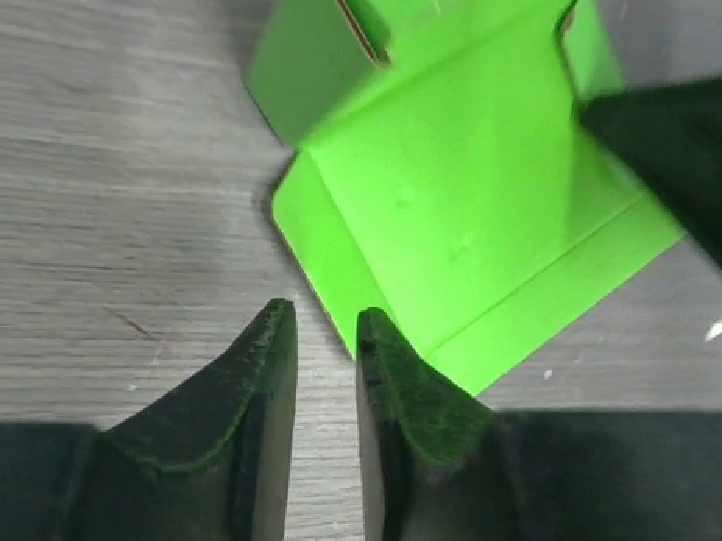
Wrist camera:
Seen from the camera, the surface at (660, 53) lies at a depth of twenty-four centimetres.
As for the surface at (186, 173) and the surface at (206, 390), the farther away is the surface at (186, 173).
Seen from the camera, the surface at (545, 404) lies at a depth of twenty-four centimetres.
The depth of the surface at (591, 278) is twenty-four centimetres.
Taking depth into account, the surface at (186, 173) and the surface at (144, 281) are three centimetres apart.
